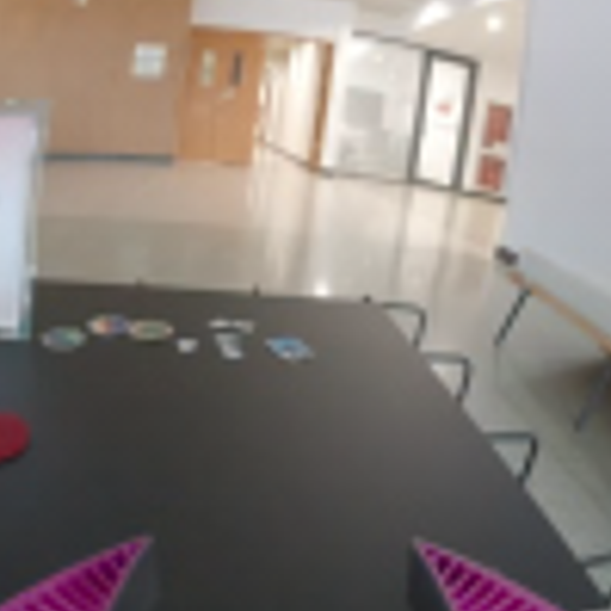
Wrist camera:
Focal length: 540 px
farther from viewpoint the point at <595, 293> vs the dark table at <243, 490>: the point at <595, 293>
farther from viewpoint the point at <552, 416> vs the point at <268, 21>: the point at <268, 21>
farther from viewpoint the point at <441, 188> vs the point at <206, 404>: the point at <441, 188>
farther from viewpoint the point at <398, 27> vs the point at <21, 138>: the point at <398, 27>
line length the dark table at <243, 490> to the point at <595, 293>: 1.50m
